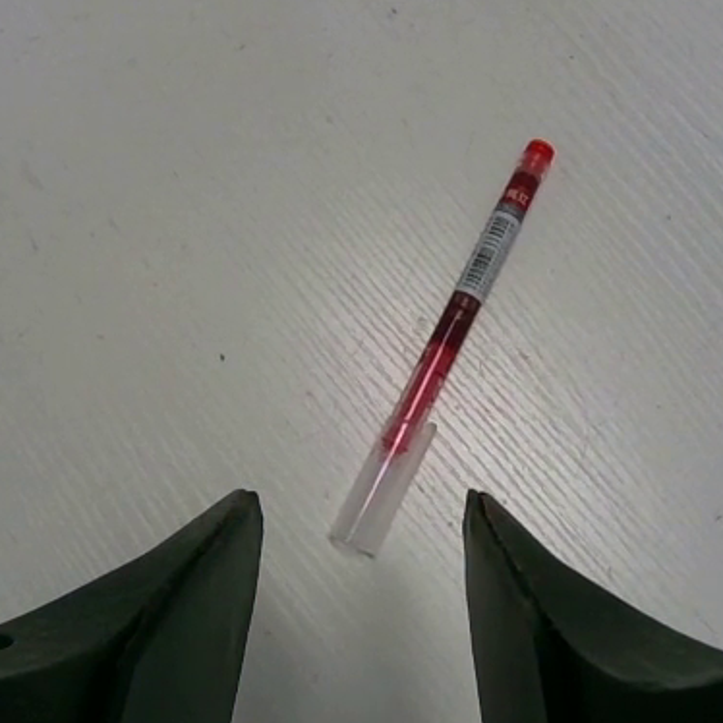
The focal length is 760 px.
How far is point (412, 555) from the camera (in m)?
0.224
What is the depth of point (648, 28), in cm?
25.8
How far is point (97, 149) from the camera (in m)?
0.248
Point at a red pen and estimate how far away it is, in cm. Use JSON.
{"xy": [381, 484], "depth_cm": 22.7}
